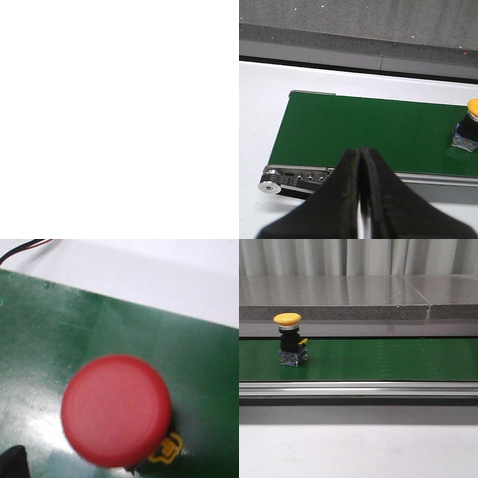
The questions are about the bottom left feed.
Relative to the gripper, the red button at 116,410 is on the left.
